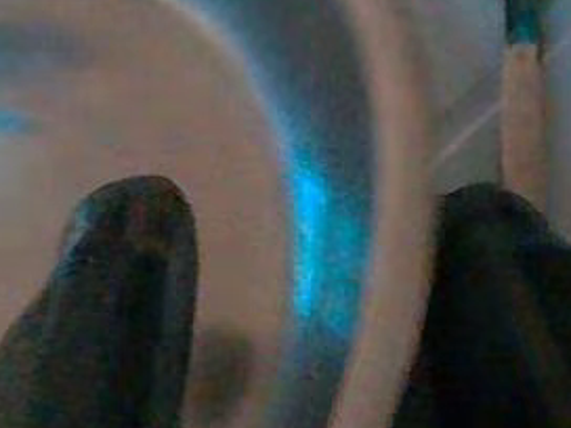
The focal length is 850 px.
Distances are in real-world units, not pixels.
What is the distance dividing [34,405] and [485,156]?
0.255ft

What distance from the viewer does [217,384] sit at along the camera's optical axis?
111 mm

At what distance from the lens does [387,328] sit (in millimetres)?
80

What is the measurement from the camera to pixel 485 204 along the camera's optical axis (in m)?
0.086

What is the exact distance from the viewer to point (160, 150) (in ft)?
0.457

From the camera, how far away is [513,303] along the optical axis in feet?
0.240

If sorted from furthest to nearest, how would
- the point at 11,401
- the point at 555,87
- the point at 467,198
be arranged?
the point at 555,87
the point at 467,198
the point at 11,401

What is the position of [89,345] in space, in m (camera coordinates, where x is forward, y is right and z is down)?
(0.067, -0.016, 0.010)

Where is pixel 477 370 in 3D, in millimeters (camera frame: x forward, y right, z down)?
(74, 16, 13)

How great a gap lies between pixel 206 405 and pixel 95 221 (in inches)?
1.39

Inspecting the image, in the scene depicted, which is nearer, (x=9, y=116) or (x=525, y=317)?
(x=525, y=317)

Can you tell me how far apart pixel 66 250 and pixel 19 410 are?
0.024 m

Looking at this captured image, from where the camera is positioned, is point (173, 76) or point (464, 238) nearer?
point (464, 238)

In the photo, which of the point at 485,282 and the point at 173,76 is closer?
the point at 485,282

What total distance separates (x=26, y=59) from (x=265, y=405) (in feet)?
0.288

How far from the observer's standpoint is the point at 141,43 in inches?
5.78

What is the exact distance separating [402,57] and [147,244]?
0.118 feet

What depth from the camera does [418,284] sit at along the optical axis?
82 mm

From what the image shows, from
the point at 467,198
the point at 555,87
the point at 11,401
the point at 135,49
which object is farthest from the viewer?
the point at 135,49

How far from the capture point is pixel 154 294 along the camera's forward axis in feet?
0.244

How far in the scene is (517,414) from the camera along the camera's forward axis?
0.069m

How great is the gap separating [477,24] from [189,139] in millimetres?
49

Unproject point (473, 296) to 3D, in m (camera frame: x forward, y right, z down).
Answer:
(0.077, 0.017, 0.007)
